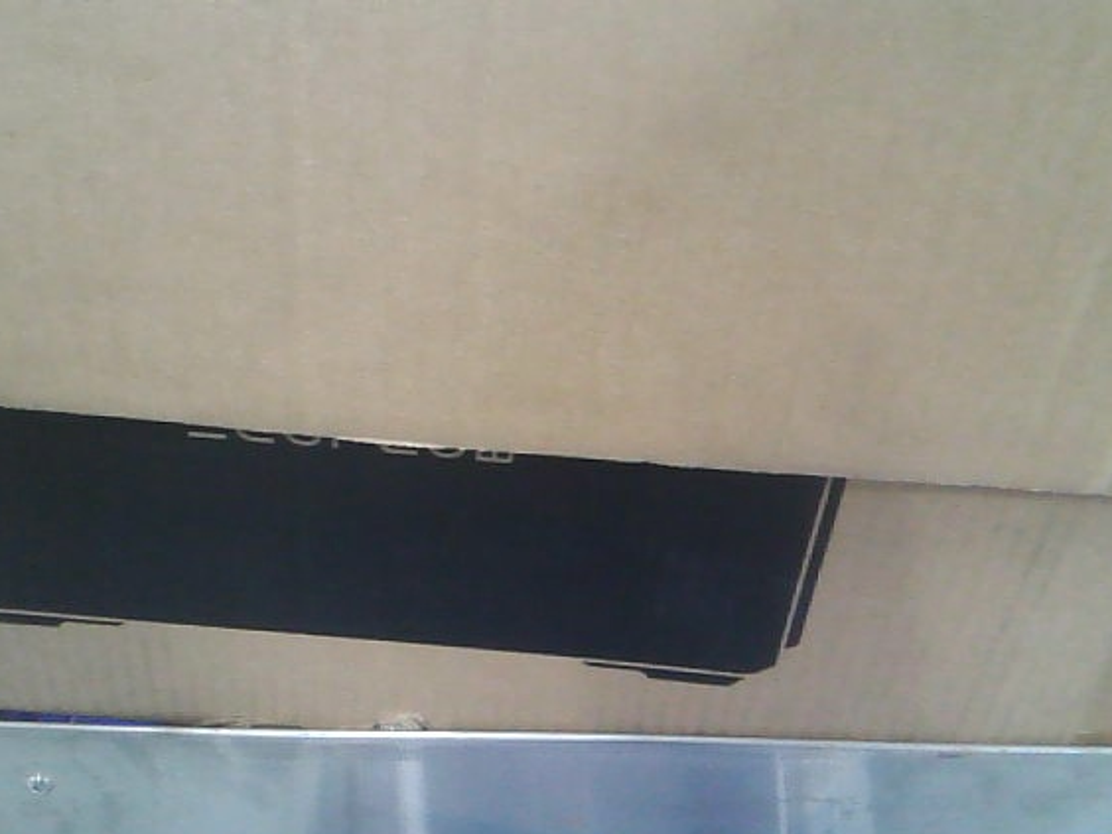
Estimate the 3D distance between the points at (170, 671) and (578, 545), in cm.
13.2
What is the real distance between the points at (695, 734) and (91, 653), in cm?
18.3
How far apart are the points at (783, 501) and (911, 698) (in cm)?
8.1
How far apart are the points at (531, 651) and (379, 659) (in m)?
0.04
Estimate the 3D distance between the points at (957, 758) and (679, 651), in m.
0.09
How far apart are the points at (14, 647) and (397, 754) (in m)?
0.12
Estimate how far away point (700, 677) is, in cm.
28.4
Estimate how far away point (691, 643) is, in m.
0.28
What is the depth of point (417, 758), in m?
0.30
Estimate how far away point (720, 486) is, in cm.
25.0
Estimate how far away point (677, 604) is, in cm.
27.0
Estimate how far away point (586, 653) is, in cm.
28.2
